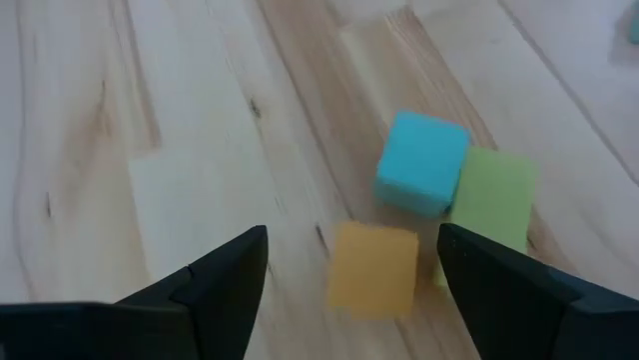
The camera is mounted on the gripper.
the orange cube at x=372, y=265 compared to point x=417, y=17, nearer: the orange cube at x=372, y=265
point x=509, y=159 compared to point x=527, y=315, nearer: point x=527, y=315
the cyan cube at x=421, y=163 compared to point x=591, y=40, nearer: the cyan cube at x=421, y=163
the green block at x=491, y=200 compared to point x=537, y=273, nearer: point x=537, y=273
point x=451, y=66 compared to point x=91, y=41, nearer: point x=451, y=66
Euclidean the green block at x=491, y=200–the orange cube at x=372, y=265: 2 in
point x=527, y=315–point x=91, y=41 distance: 10 in
